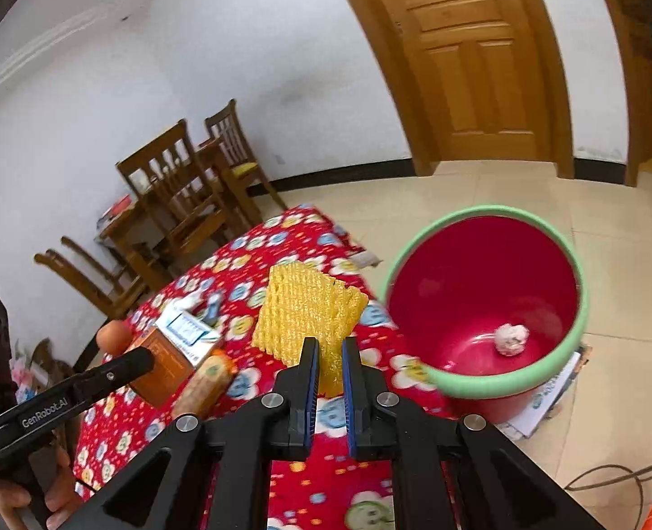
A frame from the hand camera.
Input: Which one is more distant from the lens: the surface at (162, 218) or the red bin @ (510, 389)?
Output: The surface at (162, 218).
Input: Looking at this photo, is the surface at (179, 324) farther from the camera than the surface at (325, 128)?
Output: No.
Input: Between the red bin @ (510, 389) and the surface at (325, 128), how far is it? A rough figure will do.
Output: Roughly 1.9 m.
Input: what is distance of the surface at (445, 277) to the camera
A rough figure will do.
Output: Roughly 0.4 m.
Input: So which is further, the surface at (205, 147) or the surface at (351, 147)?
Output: The surface at (351, 147).
